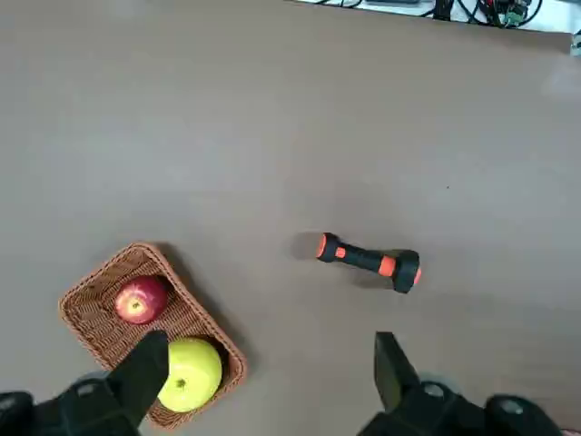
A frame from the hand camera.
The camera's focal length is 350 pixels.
Question: How far away from the viewer does point (57, 96) sit?
Answer: 24.0 in.

Question: How much distance separates the camera from point (399, 166)?
Answer: 25.2 in.

Question: How much distance separates the camera from point (192, 14)?
Answer: 24.1 in.

Question: Judging from the image, how far is point (57, 96) from point (360, 170)?
Answer: 21.6 in.

Question: Need depth of point (388, 326) from the camera.
Answer: 25.8 in.

Question: What depth would a depth sensor at the camera report for point (360, 170)?
Answer: 25.1 in.

